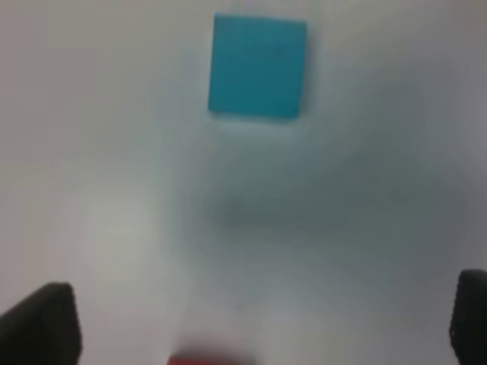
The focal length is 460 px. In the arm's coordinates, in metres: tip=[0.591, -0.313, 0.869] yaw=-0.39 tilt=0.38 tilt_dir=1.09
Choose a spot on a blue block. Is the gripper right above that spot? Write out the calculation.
Blue block: at (264, 52)
Going straight down, the gripper lands at: (242, 242)
Offset right in the image ≈ 0.009 m
Offset up in the image ≈ 0.088 m
Image right, in the arm's axes = (cos(yaw), sin(yaw)) = (cos(-0.39), sin(-0.39)) = (0.925, -0.380)
Image up, in the arm's axes = (-sin(yaw), cos(yaw)) = (0.380, 0.925)
Move = offset right × image right + offset up × image up = 0.009 × (0.925, -0.380) + 0.088 × (0.380, 0.925) = (0.042, 0.078) m
New position = tip + move = (0.591, -0.313) + (0.042, 0.078) = (0.633, -0.235) m
Length of the move = √(0.042² + 0.078²) = 0.089 m
Lined up (within 0.02 m)? 0.089 ≥ 0.02, so no
